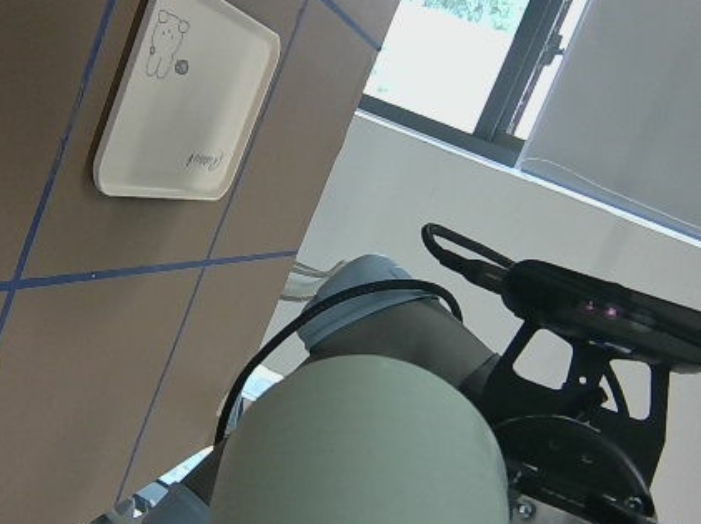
Query: What's the distance to point x=92, y=232 from the camera position? Roughly is fine.
Result: The depth of point x=92, y=232 is 77 centimeters.
Query: Distance between point x=563, y=321 and point x=217, y=331 please
Roughly is fine.
Result: The Euclidean distance from point x=563, y=321 to point x=217, y=331 measures 94 centimeters.
Query: How much depth separates point x=563, y=321 from point x=338, y=30? Roughly is fine.
Result: The distance from the camera to point x=338, y=30 exceeds that to point x=563, y=321 by 82 centimeters.
Query: Depth to point x=150, y=162, please. Roughly is fine.
Result: The camera's distance to point x=150, y=162 comes out to 81 centimeters.
Query: What distance is there between point x=92, y=232 and point x=585, y=411? Roughly is fine.
Result: Between point x=92, y=232 and point x=585, y=411, the distance is 57 centimeters.
Query: How far does the camera sit from point x=585, y=411? Roughly is fine.
Result: Measured from the camera, point x=585, y=411 is 35 centimeters away.
